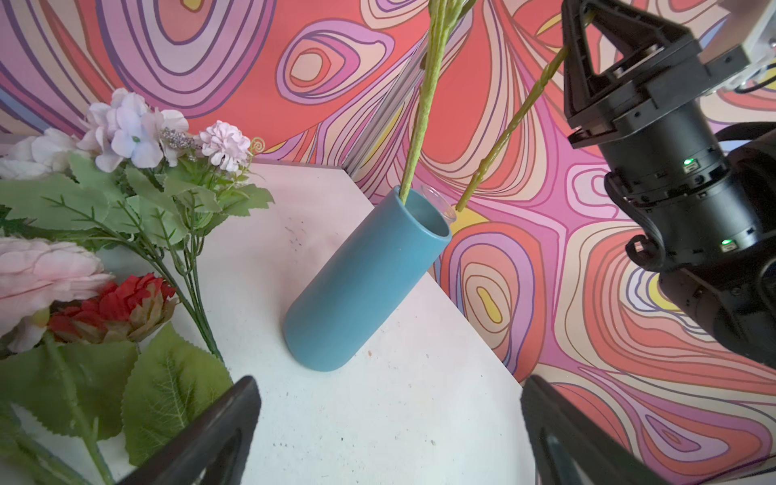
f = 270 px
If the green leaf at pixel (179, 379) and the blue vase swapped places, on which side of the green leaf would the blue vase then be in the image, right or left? left
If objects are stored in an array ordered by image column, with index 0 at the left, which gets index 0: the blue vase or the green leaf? the green leaf
